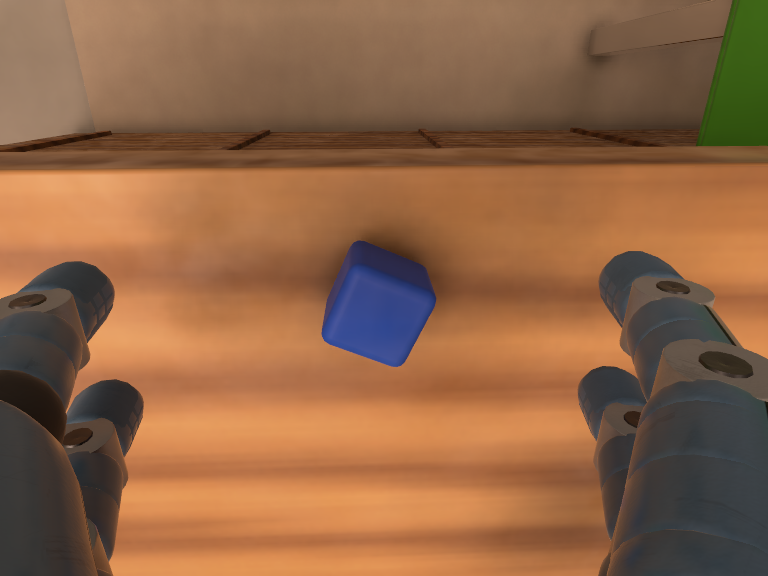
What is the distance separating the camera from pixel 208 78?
1.01 metres

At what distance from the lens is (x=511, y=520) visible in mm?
225

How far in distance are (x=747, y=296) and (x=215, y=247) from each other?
0.20 meters

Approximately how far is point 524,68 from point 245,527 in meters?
1.07

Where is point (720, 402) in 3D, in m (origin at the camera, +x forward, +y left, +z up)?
(0.065, -0.047, -0.016)

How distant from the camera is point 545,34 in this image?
1.00 metres

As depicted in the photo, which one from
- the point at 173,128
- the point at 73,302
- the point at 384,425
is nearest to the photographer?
the point at 73,302

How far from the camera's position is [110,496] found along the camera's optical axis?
103 mm

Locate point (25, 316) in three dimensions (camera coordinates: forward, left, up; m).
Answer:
(0.092, 0.071, -0.006)

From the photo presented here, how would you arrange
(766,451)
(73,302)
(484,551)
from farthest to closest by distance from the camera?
1. (484,551)
2. (73,302)
3. (766,451)

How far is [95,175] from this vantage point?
0.504ft

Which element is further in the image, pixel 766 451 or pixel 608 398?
pixel 608 398

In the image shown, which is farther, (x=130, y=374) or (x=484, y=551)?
(x=484, y=551)

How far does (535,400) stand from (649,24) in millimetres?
875

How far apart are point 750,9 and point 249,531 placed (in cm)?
73.4

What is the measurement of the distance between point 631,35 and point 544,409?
3.008 ft

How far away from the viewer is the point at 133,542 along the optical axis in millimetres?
221

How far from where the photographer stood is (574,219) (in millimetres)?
166

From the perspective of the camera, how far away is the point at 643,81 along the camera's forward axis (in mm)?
1050

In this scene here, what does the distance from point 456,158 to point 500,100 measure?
3.234 feet

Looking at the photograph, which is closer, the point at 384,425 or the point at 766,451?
the point at 766,451

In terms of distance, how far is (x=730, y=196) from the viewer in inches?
6.50

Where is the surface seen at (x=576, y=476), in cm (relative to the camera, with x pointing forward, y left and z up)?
(21.5, -8.9, -8.7)
